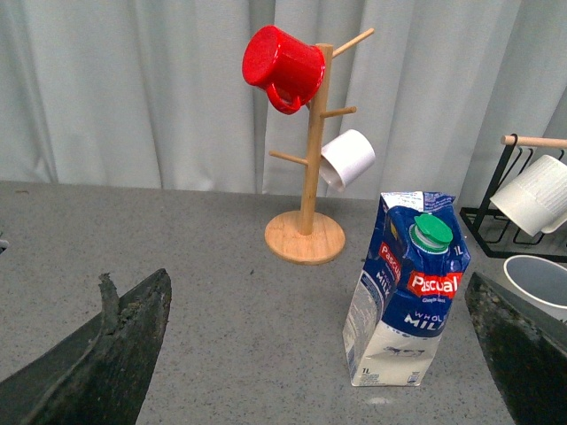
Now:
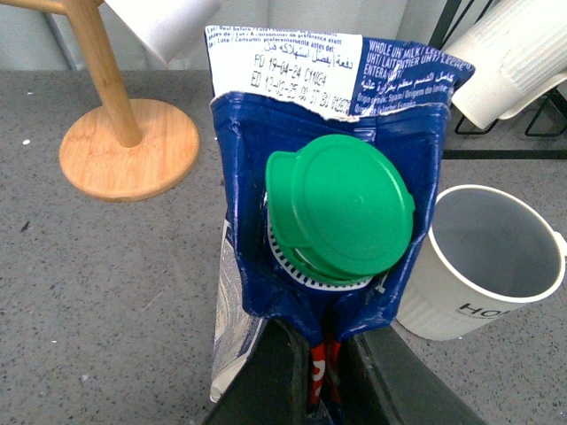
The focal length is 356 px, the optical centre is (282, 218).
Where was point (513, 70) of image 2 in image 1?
[544, 200]
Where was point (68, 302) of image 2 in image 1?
[284, 312]
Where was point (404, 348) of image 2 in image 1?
on the gripper
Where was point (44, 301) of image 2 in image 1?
[271, 310]
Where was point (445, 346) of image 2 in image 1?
hidden
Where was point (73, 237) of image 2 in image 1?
[279, 280]
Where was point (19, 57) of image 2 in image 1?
[233, 185]
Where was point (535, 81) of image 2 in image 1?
[561, 208]
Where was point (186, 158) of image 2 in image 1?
[339, 244]
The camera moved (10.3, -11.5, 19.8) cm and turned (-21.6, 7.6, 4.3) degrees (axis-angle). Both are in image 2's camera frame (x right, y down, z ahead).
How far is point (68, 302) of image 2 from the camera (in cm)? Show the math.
Match in image 1: (284, 312)
Lens distortion: small
Corrected for the turn = (284, 312) rotated by (21.6, -7.6, -4.3) degrees = (238, 177)
Disparity in x = 238 − 68 = 170 px
Pixels from centre = 238 − 282 = -44 px
Depth = (focal length × move right − pixels from centre × move ahead) / disparity = (356 × 10.3 − (-44) × 19.8) / 170 = (3666.8 − (-871.2)) / 170 = 4538 / 170 = 26.7 cm
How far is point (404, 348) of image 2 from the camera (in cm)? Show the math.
Match in image 1: it moves with the camera, so can't triangulate
Depth ≈ 6.8 cm
